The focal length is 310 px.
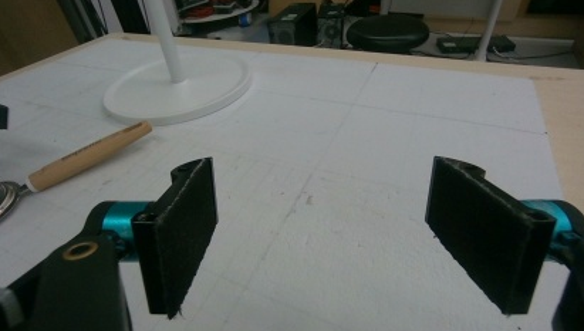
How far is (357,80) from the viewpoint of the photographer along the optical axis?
42.2cm

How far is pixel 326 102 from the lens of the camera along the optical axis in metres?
0.382

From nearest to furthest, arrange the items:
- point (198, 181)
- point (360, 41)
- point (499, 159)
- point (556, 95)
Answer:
point (198, 181), point (499, 159), point (556, 95), point (360, 41)

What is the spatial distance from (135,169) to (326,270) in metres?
0.217

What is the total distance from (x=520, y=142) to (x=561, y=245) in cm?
28.2

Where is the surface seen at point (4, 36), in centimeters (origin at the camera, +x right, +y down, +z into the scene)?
(-137.9, -62.2, 146.5)

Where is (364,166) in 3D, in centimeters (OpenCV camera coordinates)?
(6.7, 0.1, 28.7)

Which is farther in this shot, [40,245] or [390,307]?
[40,245]

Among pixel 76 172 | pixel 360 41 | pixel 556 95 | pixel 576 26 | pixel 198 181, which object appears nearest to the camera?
pixel 198 181

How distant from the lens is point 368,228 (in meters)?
0.234

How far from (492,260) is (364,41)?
4.020 feet

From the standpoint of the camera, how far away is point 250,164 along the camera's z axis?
304 millimetres

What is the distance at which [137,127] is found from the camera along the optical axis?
327mm

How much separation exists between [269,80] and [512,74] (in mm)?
326

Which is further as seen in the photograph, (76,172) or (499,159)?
(76,172)

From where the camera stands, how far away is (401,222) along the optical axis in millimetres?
237

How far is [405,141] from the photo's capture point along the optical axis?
312 mm

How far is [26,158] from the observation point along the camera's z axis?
0.342m

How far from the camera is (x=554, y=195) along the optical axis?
245mm

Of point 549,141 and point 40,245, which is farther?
point 549,141

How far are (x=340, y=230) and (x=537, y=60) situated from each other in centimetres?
225.6

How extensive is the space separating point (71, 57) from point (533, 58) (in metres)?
2.323

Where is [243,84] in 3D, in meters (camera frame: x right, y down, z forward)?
(-0.065, -0.110, 0.417)
